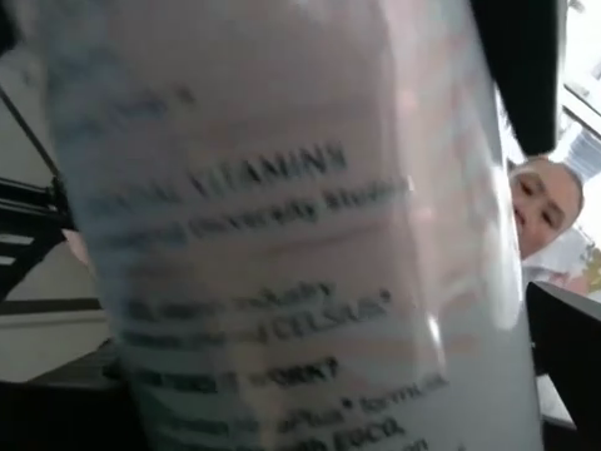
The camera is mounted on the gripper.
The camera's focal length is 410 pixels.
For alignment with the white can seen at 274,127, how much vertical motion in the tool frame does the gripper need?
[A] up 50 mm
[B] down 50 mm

[A] up 50 mm

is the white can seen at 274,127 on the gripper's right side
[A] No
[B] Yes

[A] No

